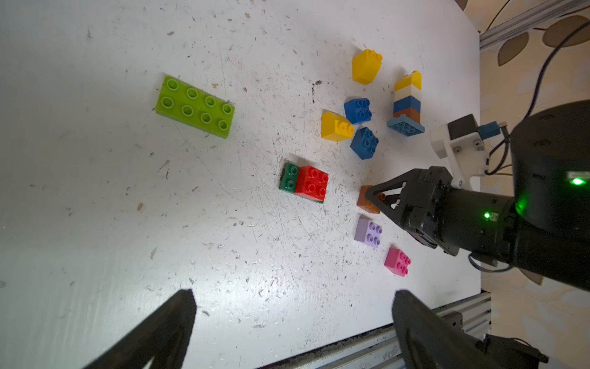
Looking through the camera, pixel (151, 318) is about 0.074 meters away.
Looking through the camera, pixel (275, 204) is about 0.241 meters away.
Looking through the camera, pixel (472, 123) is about 0.228 meters away.
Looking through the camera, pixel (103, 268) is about 0.161 meters away.
